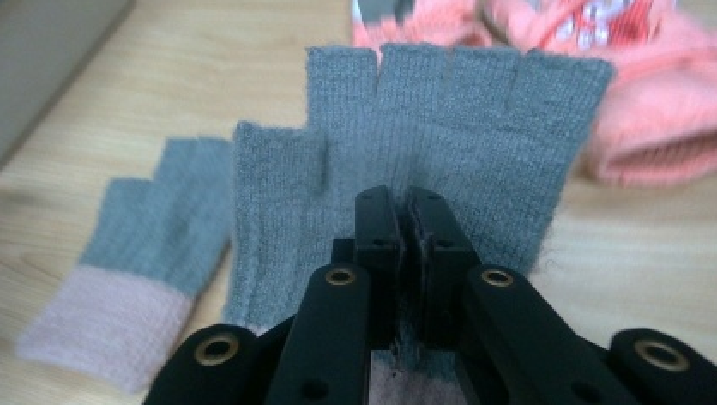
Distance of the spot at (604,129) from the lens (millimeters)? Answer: The depth is 185 mm.
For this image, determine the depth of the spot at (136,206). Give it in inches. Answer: Roughly 9.4 in from the viewpoint.
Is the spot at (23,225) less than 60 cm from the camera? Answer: Yes.
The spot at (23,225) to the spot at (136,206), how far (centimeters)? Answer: About 9.3 cm apart.
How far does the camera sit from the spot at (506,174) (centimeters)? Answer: Roughly 11.1 cm from the viewpoint.
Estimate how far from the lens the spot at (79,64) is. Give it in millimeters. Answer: Roughly 332 mm.
